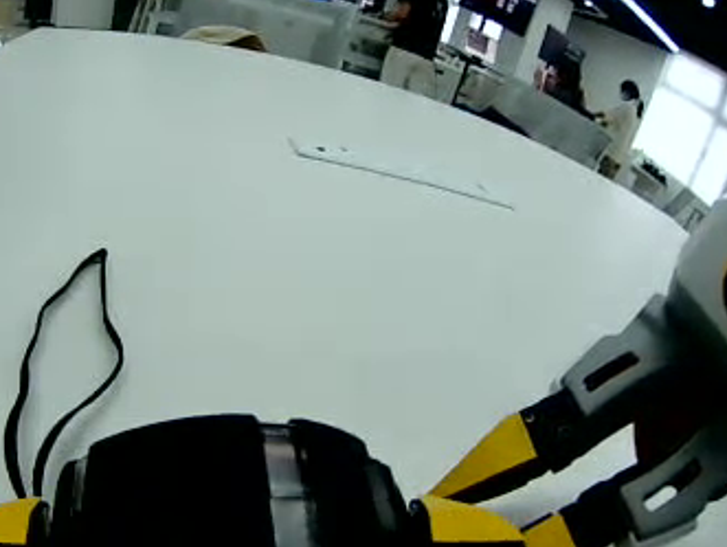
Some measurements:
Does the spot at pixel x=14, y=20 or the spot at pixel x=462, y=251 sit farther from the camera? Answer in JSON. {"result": "spot at pixel x=14, y=20"}
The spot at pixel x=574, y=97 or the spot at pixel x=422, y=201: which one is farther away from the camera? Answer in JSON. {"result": "spot at pixel x=574, y=97"}
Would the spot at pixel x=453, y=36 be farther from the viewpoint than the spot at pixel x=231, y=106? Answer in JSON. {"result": true}
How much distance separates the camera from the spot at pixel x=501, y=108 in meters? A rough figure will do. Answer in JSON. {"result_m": 1.9}
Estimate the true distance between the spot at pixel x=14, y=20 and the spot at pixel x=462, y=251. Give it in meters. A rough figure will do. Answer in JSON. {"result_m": 5.6}
